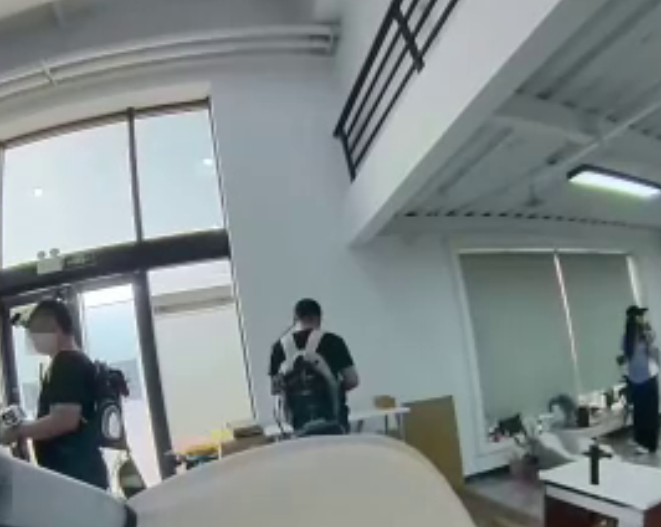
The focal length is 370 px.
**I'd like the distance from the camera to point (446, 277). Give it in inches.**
161.1 inches

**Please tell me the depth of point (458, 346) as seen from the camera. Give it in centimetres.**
388.9 centimetres

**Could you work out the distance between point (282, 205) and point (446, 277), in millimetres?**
1847 millimetres

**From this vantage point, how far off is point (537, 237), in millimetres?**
4785 millimetres

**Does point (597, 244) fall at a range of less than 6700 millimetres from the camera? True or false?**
true

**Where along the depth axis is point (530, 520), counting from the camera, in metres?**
2.172 metres

